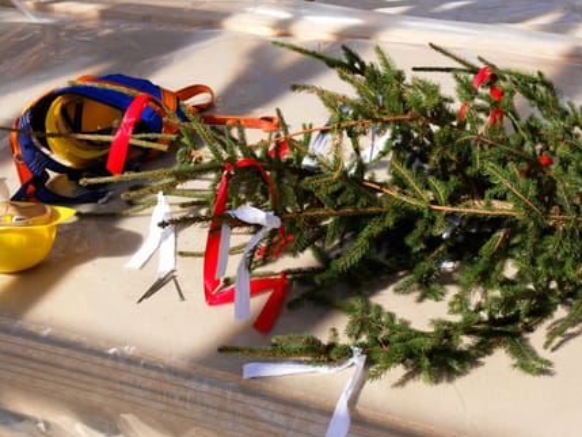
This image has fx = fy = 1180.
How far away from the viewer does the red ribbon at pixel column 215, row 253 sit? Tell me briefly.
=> Close to 2.94 meters.
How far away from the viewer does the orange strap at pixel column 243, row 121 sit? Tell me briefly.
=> Close to 3.86 meters.
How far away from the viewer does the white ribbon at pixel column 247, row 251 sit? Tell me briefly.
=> Close to 2.89 meters.
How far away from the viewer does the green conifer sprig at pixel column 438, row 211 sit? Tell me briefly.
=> Close to 2.90 meters.
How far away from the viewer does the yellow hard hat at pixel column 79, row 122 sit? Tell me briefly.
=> Close to 3.64 meters.
